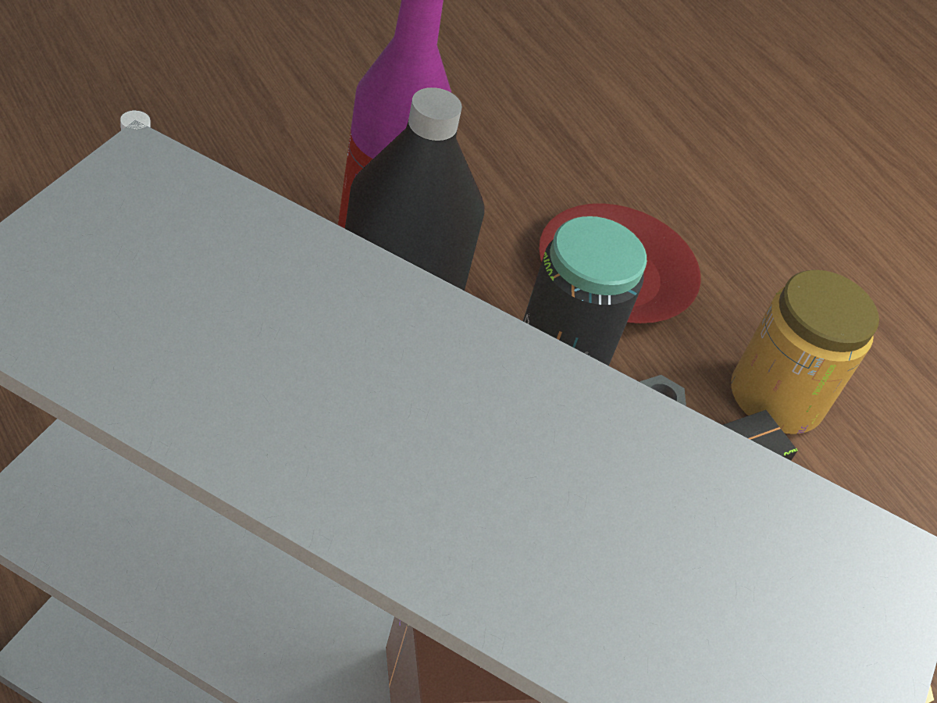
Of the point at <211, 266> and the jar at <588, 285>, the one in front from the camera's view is the point at <211, 266>.
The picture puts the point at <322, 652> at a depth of 62.0cm.
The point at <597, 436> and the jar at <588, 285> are 36.5cm apart.
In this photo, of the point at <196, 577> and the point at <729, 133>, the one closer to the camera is the point at <196, 577>.
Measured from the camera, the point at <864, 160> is 129.2cm away.
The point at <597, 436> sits 52.7cm from the camera.
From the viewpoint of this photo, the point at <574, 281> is 88.4cm away.
